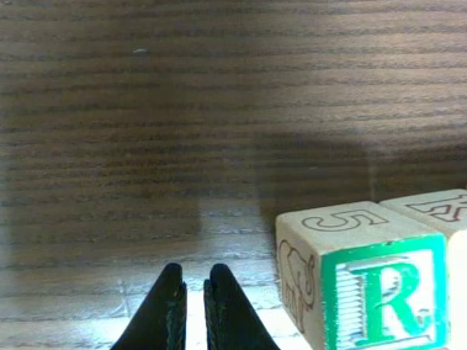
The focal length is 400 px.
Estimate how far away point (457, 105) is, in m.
0.118
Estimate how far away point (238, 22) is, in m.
0.108
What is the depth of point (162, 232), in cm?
11.1
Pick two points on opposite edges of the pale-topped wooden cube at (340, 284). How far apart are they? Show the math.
Actual span ≈ 4.0 cm
Edges: (282, 291), (445, 274)
Apparent span = √((445 - 282)² + (291 - 274)²) = 164 px
